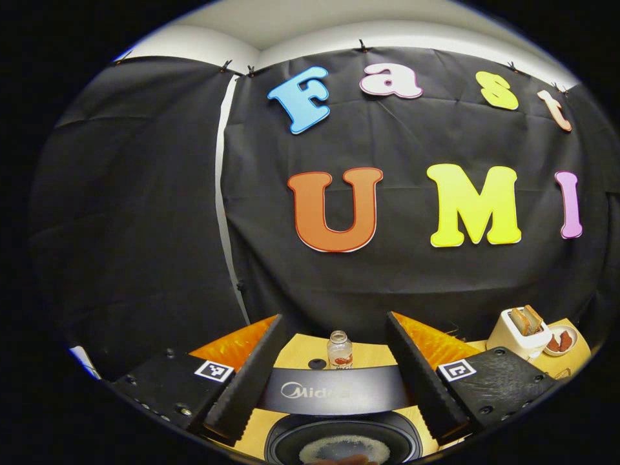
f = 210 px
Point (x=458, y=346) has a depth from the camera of 7.7 centimeters.
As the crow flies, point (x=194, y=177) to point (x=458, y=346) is 83.5 centimeters.
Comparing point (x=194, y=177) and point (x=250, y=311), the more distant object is point (x=250, y=311).
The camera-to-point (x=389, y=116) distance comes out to 53.5 centimeters.
